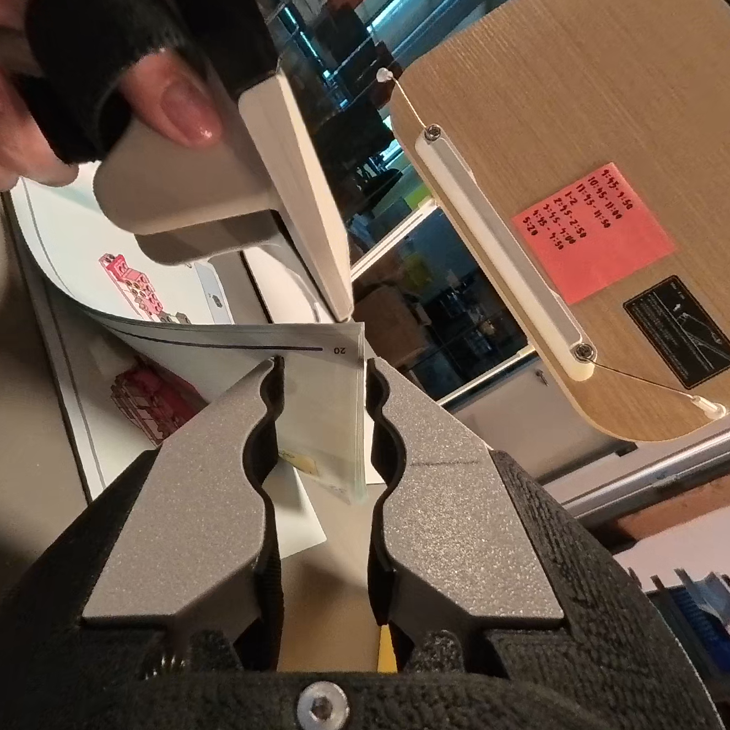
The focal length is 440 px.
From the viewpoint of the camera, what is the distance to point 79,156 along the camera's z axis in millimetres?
132

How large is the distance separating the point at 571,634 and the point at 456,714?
0.02m

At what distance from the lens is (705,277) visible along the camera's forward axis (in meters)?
0.32

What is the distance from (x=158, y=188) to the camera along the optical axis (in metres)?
0.12

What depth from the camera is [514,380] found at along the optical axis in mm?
3938

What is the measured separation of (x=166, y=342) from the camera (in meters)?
0.16

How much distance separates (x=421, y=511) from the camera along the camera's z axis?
8.0 centimetres

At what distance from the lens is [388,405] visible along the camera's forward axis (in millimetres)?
110

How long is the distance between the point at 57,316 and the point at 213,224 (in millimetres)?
75

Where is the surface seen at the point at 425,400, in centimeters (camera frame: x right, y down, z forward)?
(1.5, 1.0, 11.3)

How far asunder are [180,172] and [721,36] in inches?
16.42

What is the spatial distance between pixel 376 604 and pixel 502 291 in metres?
0.29

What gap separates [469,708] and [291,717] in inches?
0.79

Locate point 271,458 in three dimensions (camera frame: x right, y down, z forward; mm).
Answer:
(-23, 23, 105)

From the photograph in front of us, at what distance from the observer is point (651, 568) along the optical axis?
3.89m

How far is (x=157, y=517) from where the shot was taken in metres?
0.07

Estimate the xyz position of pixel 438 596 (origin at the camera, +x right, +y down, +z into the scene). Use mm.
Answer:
(11, 35, 65)
